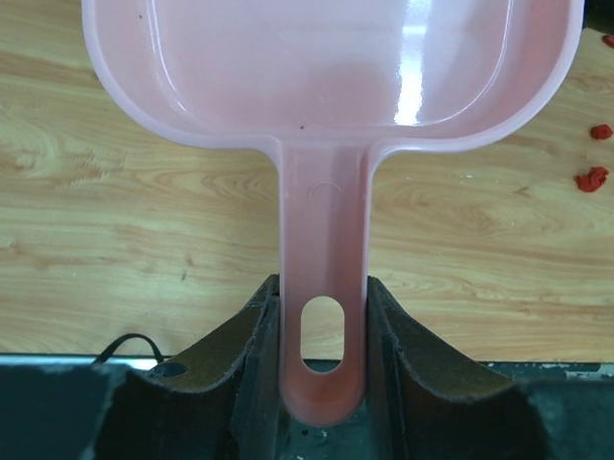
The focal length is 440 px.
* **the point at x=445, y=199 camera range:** 0.492 m.
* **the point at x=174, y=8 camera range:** 0.145 m.
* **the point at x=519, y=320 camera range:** 0.496 m.
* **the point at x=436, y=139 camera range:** 0.117 m.
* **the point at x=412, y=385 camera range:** 0.065 m.
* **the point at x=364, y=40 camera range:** 0.143 m.
